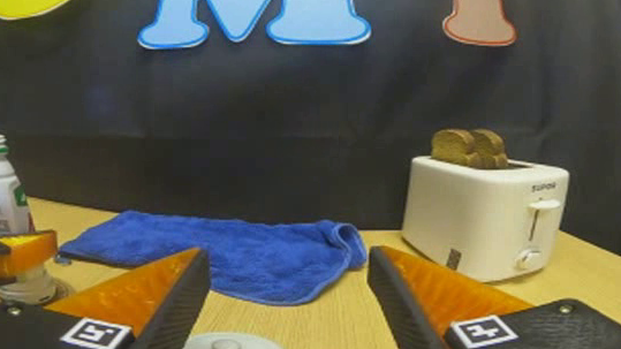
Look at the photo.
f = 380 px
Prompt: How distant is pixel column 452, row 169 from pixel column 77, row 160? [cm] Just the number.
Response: 60.8

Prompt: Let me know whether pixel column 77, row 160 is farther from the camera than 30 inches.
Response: no

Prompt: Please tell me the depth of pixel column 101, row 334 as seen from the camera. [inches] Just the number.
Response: 2.9

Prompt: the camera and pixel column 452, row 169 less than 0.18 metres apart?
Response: no

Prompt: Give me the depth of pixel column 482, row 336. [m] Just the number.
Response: 0.077

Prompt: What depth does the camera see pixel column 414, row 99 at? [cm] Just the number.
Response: 55.9

